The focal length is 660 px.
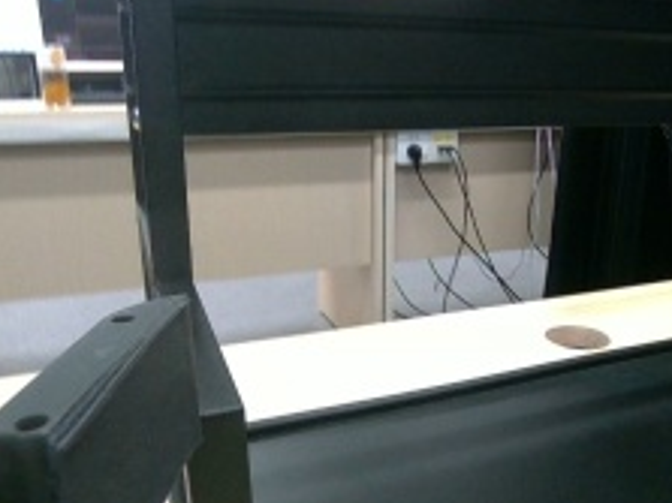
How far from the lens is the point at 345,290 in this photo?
1713mm

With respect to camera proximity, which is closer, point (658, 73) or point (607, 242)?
point (658, 73)

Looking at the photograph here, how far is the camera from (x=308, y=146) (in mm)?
1444

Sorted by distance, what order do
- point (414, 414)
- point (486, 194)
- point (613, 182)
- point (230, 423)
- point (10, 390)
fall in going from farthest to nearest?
1. point (486, 194)
2. point (613, 182)
3. point (10, 390)
4. point (414, 414)
5. point (230, 423)

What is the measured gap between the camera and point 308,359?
39.8 cm

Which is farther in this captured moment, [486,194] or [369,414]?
[486,194]

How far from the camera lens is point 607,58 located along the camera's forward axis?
29.6 centimetres

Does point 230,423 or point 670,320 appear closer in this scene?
point 230,423

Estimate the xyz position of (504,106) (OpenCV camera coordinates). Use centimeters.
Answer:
(7.5, -6.3, 28.6)

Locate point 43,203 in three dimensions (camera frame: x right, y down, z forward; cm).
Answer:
(-57.3, -9.3, 135.3)

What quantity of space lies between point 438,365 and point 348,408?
0.097 metres

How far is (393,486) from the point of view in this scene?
0.818ft

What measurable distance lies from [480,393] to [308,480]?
10.9 centimetres

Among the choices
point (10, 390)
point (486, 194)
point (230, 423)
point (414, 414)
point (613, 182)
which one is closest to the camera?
point (230, 423)

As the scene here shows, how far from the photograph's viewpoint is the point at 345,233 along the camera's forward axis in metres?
1.526

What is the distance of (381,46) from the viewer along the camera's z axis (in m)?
0.260

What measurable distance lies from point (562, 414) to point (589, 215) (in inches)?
45.34

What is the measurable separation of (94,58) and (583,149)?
1.167 m

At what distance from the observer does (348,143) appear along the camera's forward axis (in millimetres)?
1468

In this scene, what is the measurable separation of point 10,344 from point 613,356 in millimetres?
1760

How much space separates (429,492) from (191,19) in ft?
0.630

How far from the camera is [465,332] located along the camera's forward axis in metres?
0.434

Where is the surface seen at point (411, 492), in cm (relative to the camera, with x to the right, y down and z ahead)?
(2.9, 9.2, 24.4)
